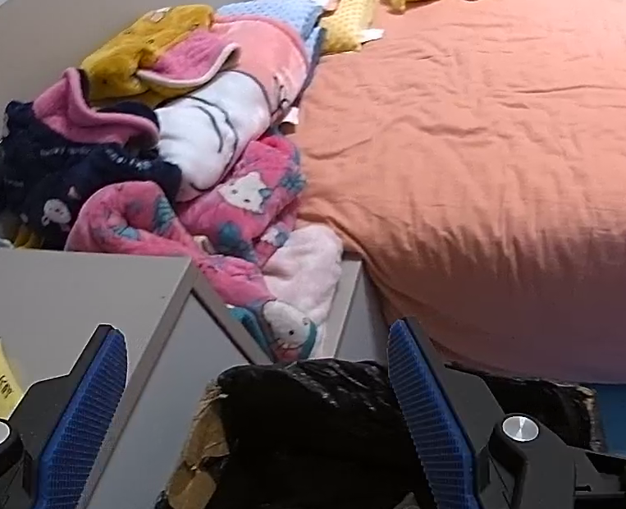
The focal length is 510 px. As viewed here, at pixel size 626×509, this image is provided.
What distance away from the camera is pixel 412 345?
10.8cm

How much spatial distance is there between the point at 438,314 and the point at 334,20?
784mm

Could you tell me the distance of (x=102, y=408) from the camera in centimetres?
9.8

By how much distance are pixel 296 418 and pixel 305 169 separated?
0.54m

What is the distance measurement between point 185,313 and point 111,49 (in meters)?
0.55

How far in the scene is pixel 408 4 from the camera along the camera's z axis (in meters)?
1.20

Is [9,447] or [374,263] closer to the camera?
[9,447]

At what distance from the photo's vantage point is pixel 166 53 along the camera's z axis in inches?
30.95

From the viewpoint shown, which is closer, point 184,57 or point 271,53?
point 184,57

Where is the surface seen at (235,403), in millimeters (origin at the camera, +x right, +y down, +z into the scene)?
(-67, 133, 433)

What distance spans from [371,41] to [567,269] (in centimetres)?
74.0

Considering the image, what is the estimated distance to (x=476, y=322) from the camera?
2.554ft

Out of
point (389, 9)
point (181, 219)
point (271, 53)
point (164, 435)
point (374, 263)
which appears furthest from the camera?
point (389, 9)

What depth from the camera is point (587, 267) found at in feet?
2.16

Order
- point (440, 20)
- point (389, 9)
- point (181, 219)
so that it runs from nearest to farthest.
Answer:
point (181, 219) → point (440, 20) → point (389, 9)

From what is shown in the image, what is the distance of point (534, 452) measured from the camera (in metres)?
0.07

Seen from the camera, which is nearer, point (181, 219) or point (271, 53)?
point (181, 219)

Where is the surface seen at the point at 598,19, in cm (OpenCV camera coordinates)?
(64.7, -49.0, 89.3)

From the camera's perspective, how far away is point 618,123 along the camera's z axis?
71.4 cm

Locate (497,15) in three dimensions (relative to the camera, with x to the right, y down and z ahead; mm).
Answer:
(449, -544, 1033)

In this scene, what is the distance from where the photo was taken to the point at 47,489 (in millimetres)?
67

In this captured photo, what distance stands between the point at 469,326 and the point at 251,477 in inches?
18.02

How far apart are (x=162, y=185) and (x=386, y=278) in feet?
1.22
